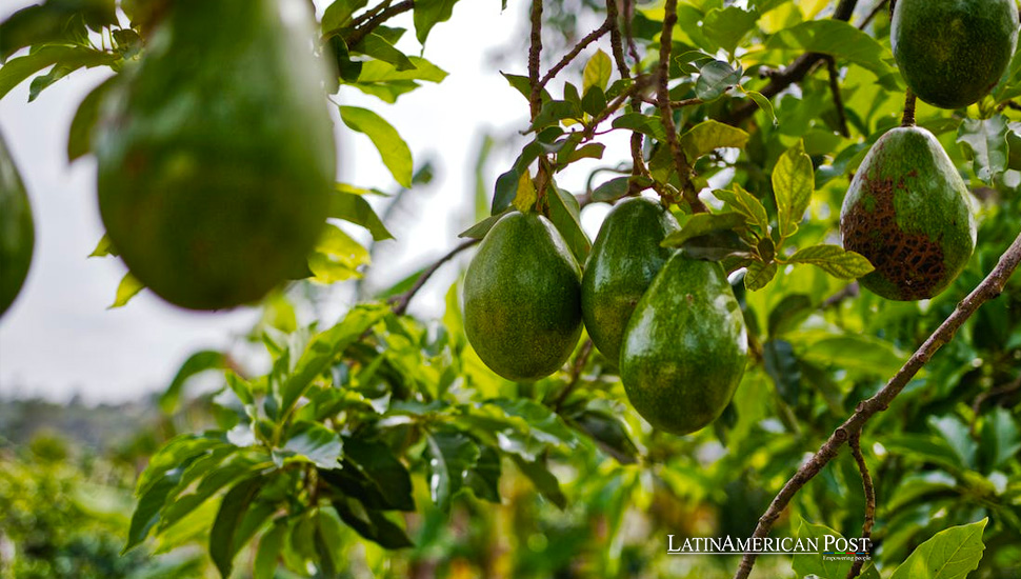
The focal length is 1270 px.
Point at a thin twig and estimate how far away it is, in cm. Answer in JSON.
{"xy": [425, 277], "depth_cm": 131.3}
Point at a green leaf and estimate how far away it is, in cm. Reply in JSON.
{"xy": [839, 45], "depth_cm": 113.2}
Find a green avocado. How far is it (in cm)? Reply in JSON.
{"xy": [683, 347], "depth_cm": 83.0}
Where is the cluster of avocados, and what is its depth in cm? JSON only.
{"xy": [614, 308], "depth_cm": 88.8}
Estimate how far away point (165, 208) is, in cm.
61.5
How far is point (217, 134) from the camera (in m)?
0.62
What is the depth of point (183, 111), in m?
0.62
